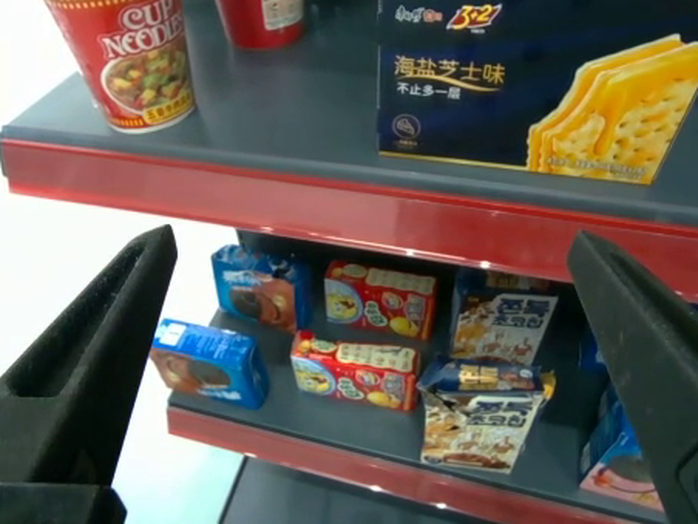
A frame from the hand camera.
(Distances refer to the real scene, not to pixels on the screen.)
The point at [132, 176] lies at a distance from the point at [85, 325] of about 299 millimetres.
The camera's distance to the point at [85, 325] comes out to 92 millimetres.
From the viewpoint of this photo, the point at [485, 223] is 300 millimetres away.
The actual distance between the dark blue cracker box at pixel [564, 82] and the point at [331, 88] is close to 176 millimetres.
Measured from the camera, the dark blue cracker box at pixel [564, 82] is 269 millimetres away.
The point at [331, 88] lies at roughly 386 millimetres from the camera.
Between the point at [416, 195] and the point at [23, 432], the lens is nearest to the point at [23, 432].
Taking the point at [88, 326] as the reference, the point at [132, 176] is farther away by 269 millimetres.
